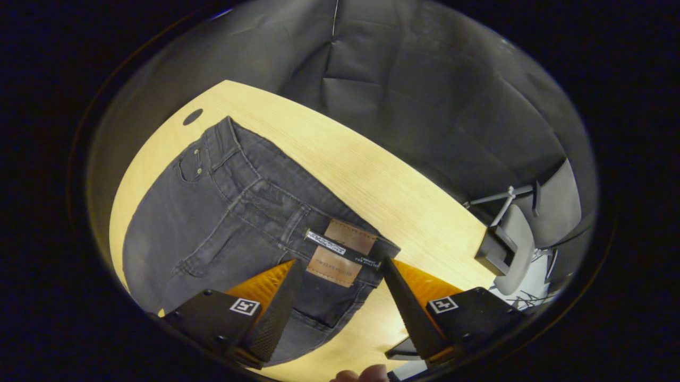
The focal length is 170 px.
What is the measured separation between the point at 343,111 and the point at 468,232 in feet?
2.475

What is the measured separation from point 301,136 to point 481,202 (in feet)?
3.968

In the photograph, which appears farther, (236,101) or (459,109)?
(459,109)

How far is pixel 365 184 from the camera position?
7.62 inches

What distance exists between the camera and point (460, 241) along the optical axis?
17.7 cm

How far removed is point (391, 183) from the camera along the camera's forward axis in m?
0.197

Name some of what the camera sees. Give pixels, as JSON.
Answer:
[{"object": "waist", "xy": [255, 196]}, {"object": "grey chair", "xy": [513, 244]}]

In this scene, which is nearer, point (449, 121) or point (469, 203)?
point (449, 121)

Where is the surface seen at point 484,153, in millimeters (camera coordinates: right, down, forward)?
(700, -231, 590)

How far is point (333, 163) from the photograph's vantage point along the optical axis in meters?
0.200

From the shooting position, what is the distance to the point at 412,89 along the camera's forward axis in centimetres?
50.4

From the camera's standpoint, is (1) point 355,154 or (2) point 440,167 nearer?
(1) point 355,154

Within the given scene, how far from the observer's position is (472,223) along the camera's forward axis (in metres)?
0.186

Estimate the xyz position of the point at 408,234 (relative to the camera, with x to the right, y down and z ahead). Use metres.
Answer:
(0.076, 0.051, 0.177)

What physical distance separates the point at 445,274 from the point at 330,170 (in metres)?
0.207

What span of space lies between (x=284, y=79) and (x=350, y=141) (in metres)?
0.512

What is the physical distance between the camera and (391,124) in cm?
71.8

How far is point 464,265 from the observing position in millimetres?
167
